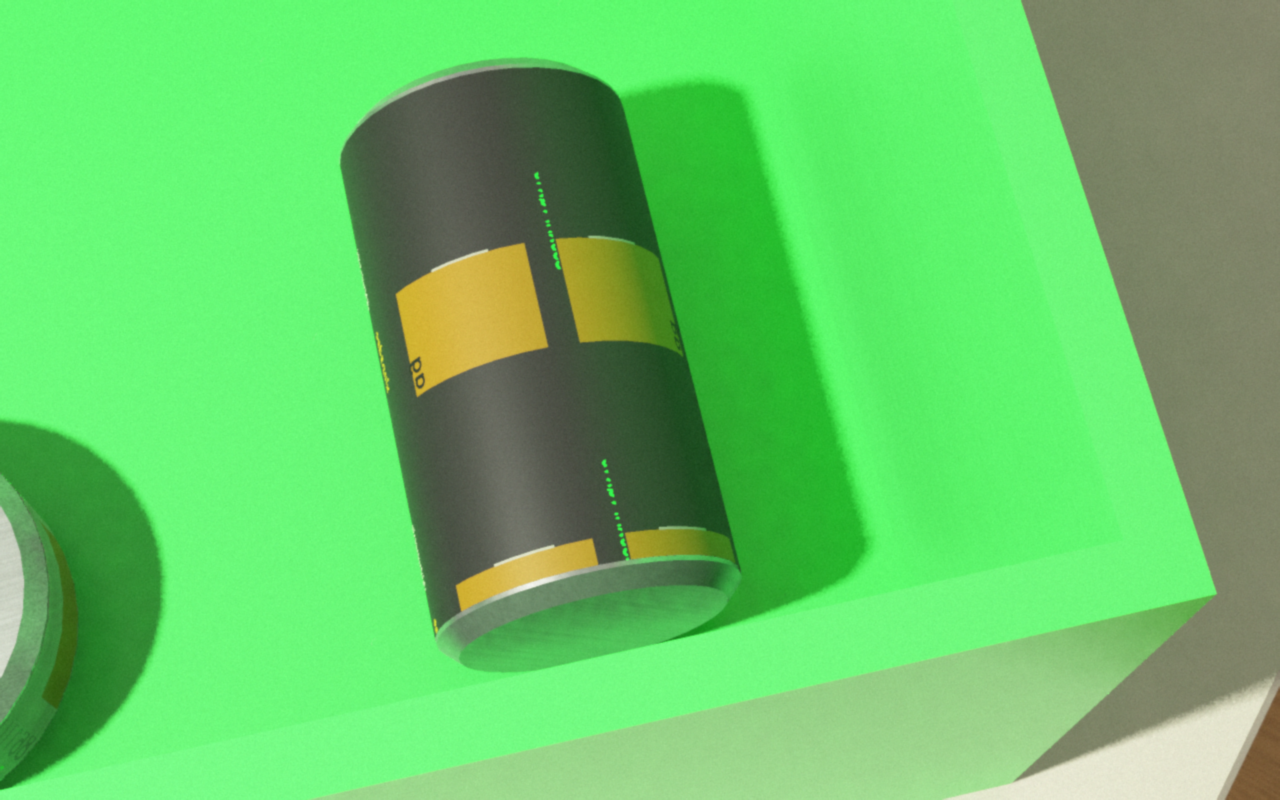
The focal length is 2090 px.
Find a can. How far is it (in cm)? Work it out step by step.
Pixel: (534, 368)
Opposite edges: (385, 392), (678, 327)
Span in pixels = sqrt((678 - 385)^2 + (392 - 327)^2) = 300 px
Real span: about 6.4 cm
Depth = focal length * real span / span in pixels = 2090 * 6.4 / 300 = 44.6 cm
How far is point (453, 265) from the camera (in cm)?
43.6
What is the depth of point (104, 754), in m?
0.46
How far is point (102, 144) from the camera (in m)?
0.51
